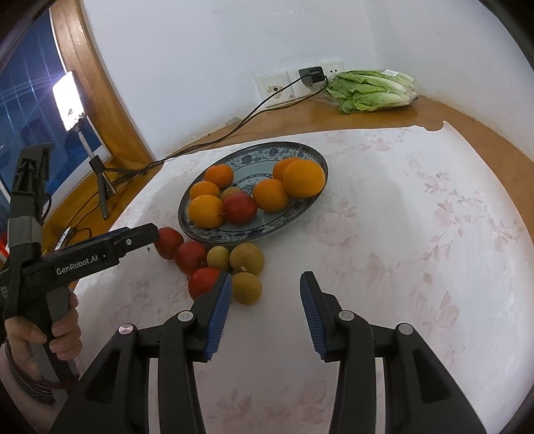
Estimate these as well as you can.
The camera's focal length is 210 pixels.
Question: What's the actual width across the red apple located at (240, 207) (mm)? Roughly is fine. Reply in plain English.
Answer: Width-wise, the red apple located at (240, 207) comes in at 30 mm.

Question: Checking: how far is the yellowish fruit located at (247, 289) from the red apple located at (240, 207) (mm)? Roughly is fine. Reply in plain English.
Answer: From the yellowish fruit located at (247, 289) to the red apple located at (240, 207) it is 79 mm.

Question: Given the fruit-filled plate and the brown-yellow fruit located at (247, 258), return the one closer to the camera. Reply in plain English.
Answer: Looking at the fruit-filled plate and the brown-yellow fruit located at (247, 258), what sits nearer the lens is the brown-yellow fruit.

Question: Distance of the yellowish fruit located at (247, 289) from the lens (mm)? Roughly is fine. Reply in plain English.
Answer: In camera coordinates, the yellowish fruit located at (247, 289) has a depth of 137 mm.

